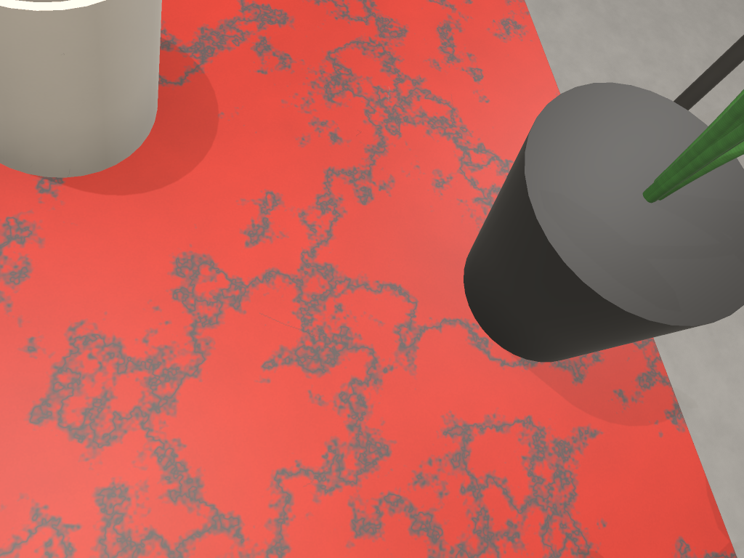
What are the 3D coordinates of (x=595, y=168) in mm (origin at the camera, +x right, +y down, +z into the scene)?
(76, -38, 249)

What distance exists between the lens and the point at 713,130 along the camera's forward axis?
0.706 feet

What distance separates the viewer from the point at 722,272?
0.809ft

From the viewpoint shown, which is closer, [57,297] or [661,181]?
[661,181]

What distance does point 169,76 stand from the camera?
12.45 inches

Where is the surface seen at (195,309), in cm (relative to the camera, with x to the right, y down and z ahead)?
(-6.7, 1.2, 27.8)

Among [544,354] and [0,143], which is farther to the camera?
[544,354]

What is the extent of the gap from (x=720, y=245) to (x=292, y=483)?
171 mm

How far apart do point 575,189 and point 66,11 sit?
16.5 cm

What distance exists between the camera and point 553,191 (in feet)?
0.786

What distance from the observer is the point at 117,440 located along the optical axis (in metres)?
0.252

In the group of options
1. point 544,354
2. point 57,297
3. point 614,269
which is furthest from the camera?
point 544,354

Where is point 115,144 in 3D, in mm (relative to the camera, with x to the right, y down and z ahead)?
(-98, -51, 281)

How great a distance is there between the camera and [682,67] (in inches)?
56.95

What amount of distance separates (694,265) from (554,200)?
0.173 ft

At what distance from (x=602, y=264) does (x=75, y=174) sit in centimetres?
19.8

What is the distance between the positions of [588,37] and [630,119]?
4.106 ft

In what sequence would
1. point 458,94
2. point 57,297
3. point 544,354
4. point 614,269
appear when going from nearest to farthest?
point 614,269 < point 57,297 < point 544,354 < point 458,94

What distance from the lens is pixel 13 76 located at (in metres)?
0.229

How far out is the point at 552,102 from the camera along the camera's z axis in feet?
0.838

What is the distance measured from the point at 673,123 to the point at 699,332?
1.028 meters

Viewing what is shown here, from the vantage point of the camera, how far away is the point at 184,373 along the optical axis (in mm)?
268

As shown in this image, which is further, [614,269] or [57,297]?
[57,297]
